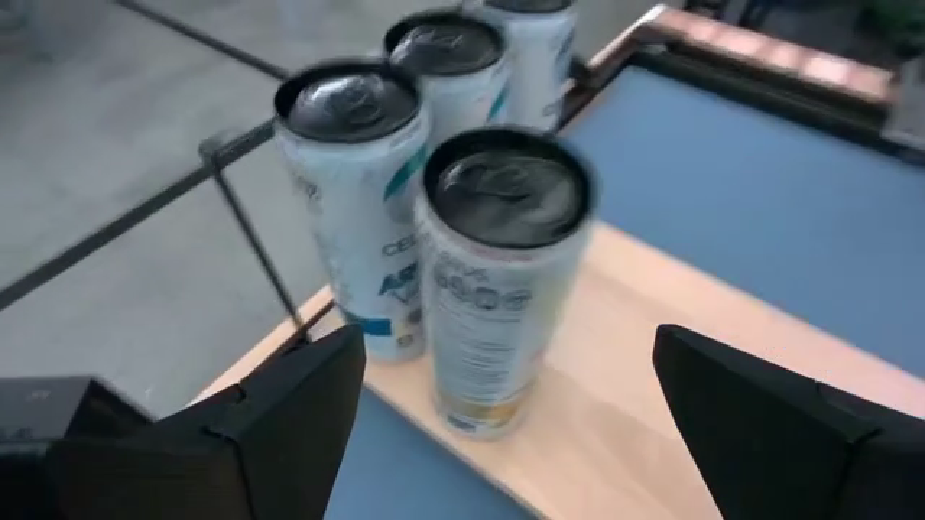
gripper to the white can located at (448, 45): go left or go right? left
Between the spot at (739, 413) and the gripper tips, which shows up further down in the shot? the spot at (739, 413)
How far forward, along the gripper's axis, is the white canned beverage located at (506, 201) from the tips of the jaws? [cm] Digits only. 4.5
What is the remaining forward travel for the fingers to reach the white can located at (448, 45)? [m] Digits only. 0.124
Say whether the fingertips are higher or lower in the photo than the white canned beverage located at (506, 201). lower
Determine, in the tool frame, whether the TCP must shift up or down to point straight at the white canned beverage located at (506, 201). up
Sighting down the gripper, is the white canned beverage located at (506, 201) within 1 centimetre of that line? no
